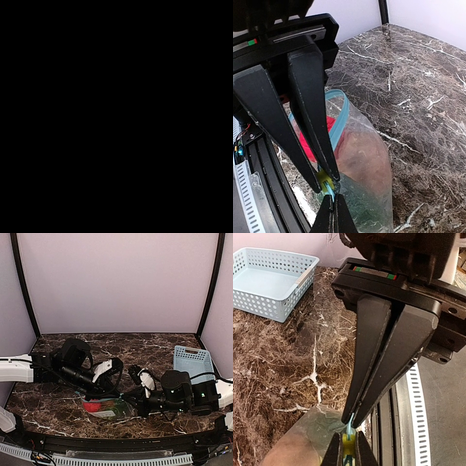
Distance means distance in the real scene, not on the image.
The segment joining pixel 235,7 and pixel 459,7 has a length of 68.6 cm.
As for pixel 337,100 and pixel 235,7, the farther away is pixel 337,100.
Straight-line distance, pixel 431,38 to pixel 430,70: 24.5 cm.
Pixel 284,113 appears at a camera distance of 7.9 cm.
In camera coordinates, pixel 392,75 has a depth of 46.2 cm.
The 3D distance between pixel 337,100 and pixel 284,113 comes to 35.6 cm.
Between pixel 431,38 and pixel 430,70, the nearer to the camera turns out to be pixel 430,70.
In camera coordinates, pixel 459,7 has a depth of 42.3 cm.
